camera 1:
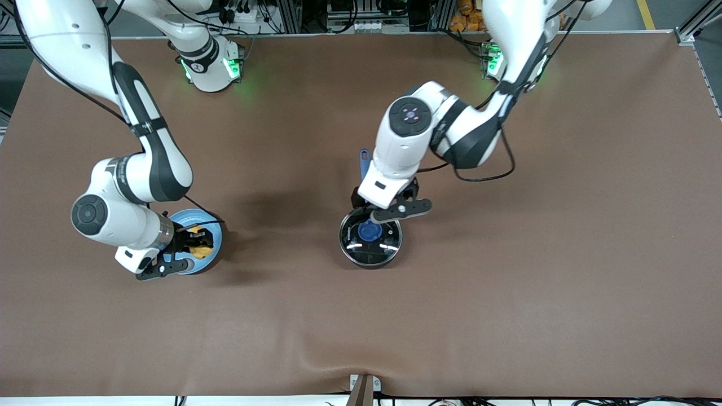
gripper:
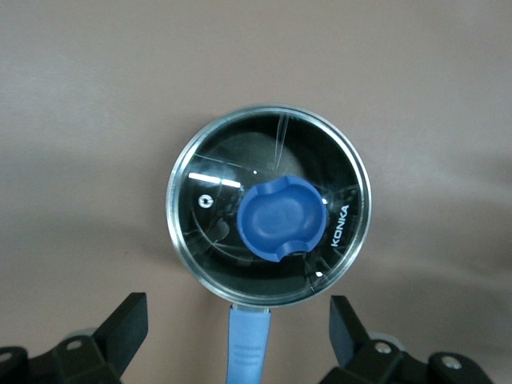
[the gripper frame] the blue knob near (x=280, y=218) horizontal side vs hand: Right.
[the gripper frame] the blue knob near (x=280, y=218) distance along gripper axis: 5.3 cm.
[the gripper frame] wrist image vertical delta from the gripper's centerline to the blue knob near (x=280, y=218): Up: 4.2 cm.
